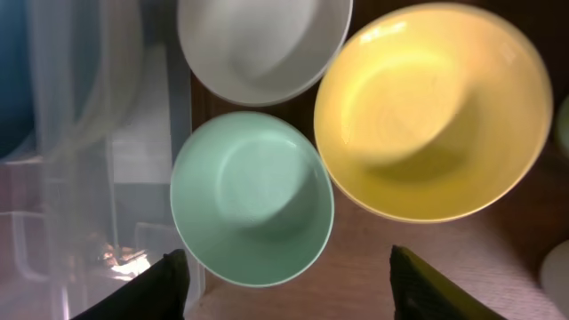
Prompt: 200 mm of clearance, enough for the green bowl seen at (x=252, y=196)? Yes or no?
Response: Yes.

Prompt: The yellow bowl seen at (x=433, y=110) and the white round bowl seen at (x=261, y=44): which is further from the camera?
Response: white round bowl

